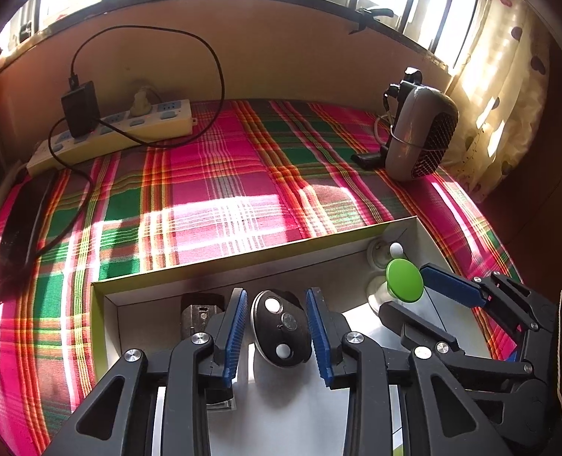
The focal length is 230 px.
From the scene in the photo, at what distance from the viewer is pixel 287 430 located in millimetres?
92

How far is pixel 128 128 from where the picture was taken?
21.1 cm

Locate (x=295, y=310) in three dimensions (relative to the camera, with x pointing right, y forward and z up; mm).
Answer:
(9, 129, -49)

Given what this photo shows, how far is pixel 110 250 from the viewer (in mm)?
140

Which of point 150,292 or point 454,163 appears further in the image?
point 454,163

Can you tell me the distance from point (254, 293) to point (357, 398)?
10.2 centimetres

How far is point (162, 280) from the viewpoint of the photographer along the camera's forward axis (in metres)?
0.112

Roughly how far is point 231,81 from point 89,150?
0.249 metres

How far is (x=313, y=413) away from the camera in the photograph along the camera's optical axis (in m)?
0.101

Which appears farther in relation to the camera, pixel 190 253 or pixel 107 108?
pixel 107 108

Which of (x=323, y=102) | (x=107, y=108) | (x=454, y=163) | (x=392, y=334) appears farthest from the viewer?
(x=454, y=163)

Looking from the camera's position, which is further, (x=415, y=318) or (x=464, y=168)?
(x=464, y=168)

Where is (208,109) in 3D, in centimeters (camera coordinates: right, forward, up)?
(-11.2, 31.0, 18.6)

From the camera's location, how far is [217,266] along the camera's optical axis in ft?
0.398

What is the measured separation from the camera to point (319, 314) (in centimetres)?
9.3

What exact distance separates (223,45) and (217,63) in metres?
0.100

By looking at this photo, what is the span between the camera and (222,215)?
7.11 inches

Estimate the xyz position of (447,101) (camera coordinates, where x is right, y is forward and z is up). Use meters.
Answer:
(0.198, 0.188, 0.153)

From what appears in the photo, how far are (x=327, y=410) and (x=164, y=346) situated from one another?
0.106 metres

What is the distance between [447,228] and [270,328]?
25.6 centimetres

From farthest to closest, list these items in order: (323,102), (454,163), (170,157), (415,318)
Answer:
(454,163) > (323,102) > (170,157) > (415,318)

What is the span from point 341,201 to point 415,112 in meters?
0.138

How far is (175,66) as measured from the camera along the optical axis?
10.36 inches
